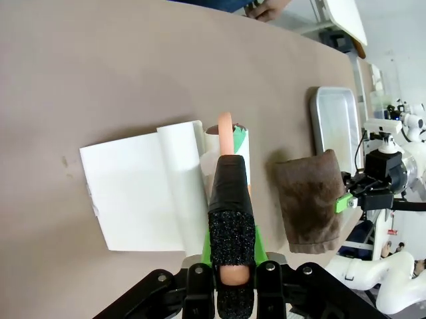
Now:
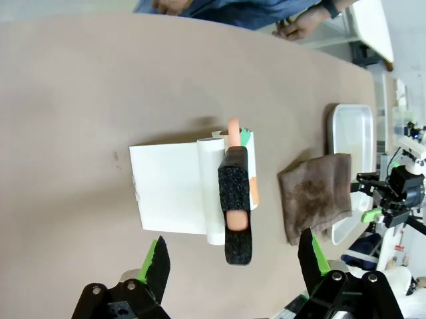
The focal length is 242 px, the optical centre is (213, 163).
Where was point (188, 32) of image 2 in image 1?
[145, 12]
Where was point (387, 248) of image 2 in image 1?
[380, 234]
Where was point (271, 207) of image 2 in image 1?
[261, 206]
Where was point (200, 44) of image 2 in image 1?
[159, 24]
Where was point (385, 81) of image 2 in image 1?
[360, 67]
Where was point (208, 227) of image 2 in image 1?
[185, 241]
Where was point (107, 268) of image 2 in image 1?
[74, 299]
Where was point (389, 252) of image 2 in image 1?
[383, 237]
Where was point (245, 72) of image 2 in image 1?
[215, 53]
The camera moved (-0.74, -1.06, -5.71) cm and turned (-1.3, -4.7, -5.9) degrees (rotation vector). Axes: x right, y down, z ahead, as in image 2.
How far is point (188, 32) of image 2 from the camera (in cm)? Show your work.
In image 1: (145, 12)
Lens distortion: too large to triangulate
Depth ≈ 29.0 cm
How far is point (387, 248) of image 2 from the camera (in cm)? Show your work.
In image 1: (380, 234)
Lens distortion: too large to triangulate
Depth ≈ 161.0 cm
